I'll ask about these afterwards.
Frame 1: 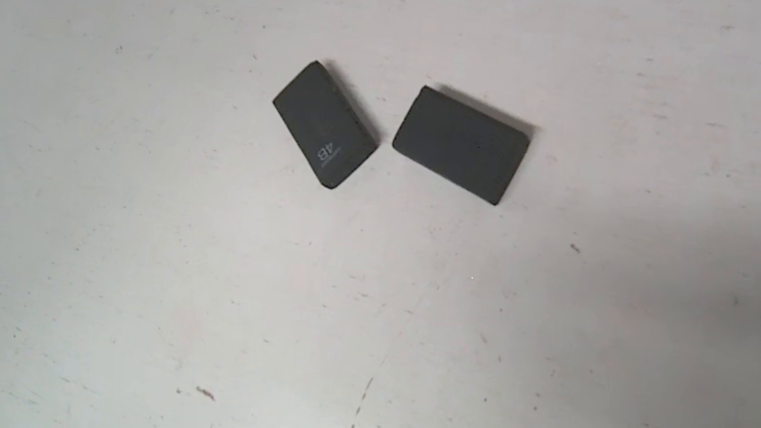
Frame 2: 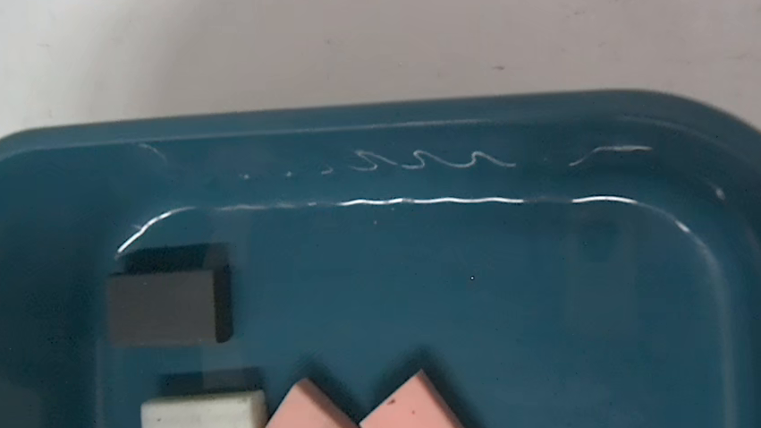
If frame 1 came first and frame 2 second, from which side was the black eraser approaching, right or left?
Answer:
right
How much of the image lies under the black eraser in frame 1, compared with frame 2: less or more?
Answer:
more
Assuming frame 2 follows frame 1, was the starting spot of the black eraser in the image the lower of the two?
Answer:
no
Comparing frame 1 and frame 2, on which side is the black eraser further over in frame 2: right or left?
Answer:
left
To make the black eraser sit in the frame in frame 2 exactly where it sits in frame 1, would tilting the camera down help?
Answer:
yes
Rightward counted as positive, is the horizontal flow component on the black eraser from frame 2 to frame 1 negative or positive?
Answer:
positive
